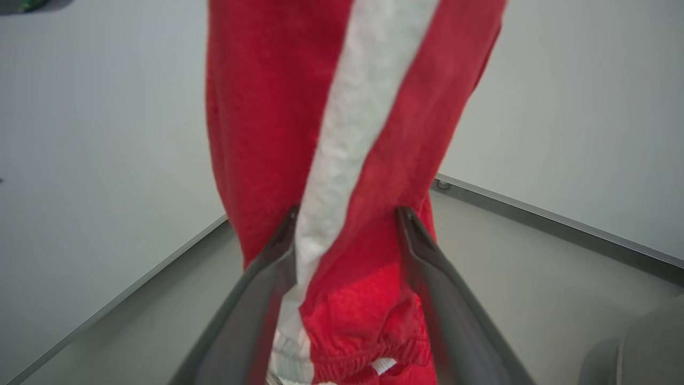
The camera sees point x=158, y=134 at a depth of 44 cm.
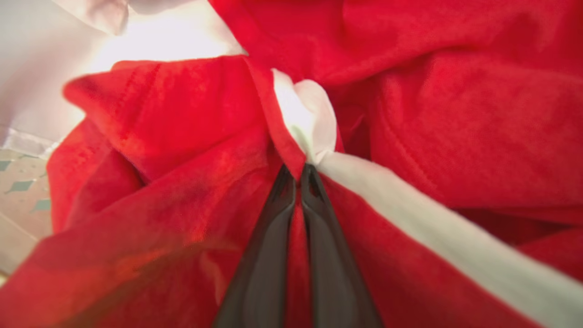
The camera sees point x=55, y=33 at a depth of 9 cm.
